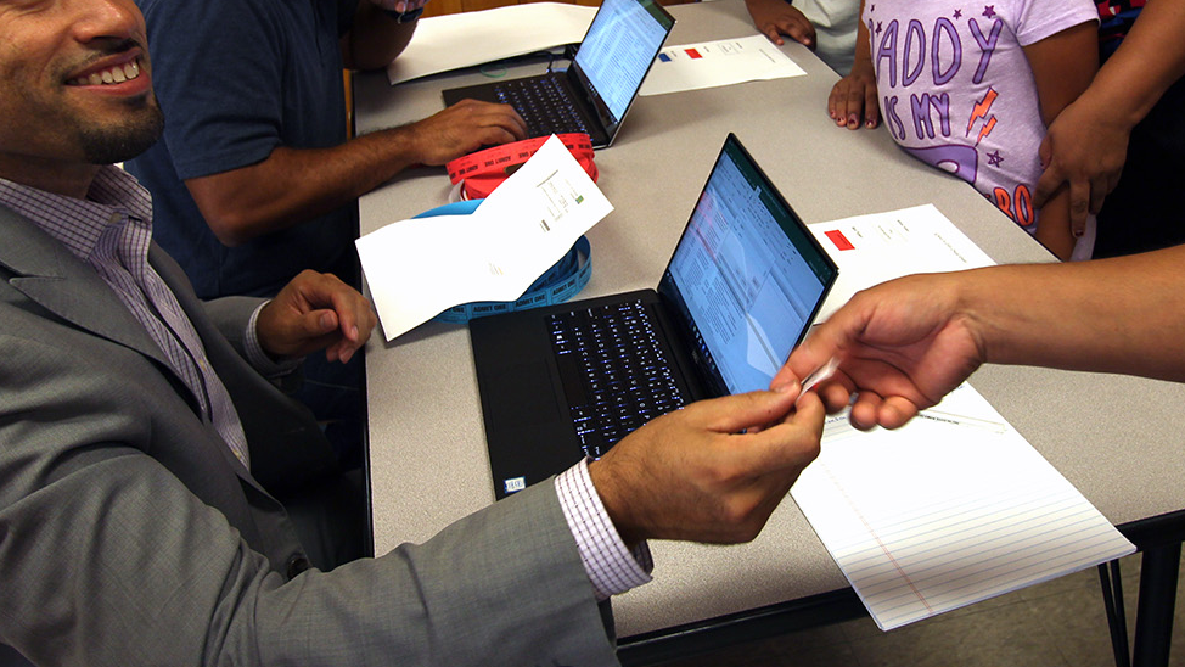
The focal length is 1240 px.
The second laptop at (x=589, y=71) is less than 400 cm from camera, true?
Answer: Yes.
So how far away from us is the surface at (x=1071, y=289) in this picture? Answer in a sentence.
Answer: It's 82.2 cm away.
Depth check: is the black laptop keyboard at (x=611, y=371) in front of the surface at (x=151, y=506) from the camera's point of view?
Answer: No.
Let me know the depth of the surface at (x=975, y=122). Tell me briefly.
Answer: Maybe 130.5 cm.
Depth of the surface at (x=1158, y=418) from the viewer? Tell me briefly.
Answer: Roughly 94.6 cm.
